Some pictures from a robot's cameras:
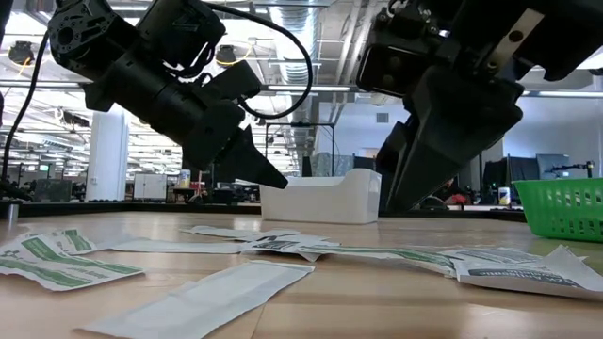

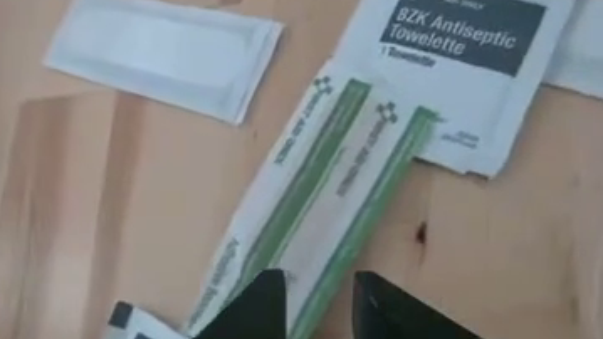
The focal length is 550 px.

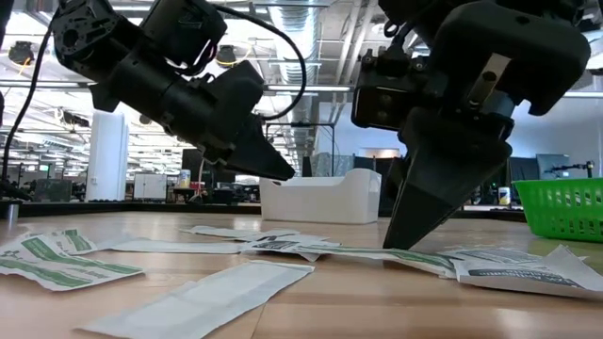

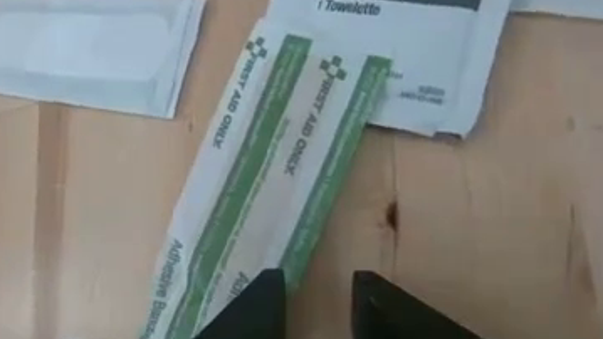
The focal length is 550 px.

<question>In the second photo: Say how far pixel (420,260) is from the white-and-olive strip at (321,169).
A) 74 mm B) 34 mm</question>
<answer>B) 34 mm</answer>
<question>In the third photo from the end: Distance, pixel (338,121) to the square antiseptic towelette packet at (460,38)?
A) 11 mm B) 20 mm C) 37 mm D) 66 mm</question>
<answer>C) 37 mm</answer>
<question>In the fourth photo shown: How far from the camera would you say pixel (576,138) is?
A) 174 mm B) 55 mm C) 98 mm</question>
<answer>C) 98 mm</answer>
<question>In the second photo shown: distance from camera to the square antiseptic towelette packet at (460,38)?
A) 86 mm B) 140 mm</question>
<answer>B) 140 mm</answer>
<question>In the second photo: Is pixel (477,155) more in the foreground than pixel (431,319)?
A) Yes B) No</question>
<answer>B) No</answer>
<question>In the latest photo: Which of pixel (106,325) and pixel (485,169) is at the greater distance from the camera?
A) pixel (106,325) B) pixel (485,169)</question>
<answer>A) pixel (106,325)</answer>
